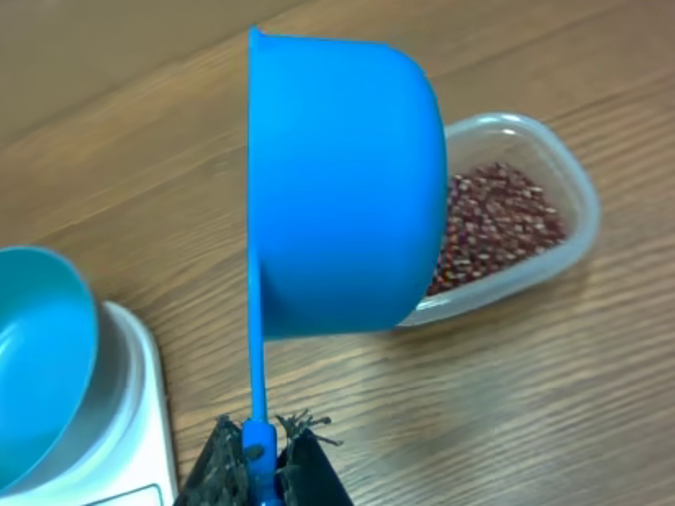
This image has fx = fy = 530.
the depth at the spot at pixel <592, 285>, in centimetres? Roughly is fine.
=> ~37 cm
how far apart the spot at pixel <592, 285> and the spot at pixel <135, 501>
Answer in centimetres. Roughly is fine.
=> ~34 cm
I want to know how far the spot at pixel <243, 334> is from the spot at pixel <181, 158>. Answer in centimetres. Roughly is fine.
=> ~20 cm
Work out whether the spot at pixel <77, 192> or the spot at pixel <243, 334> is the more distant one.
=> the spot at pixel <77, 192>
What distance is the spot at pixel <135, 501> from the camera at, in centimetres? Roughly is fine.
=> ~34 cm
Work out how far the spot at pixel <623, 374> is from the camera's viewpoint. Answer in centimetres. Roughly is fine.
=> ~35 cm
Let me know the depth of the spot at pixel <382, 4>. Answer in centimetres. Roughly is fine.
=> ~54 cm
